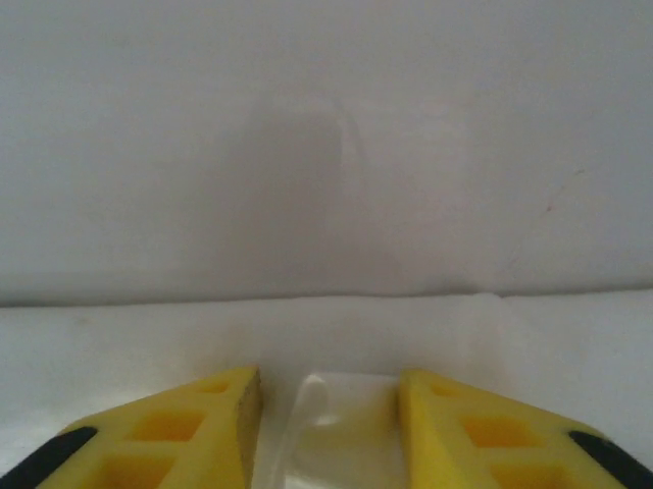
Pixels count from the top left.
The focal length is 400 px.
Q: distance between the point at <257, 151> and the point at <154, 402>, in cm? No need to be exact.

~6cm

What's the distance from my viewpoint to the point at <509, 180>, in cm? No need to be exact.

~10cm

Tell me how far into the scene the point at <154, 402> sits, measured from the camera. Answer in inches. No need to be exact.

~3in

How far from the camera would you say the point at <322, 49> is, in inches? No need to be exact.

~4in

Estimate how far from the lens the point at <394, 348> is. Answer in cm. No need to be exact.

~11cm

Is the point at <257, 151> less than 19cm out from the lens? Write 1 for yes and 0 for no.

1

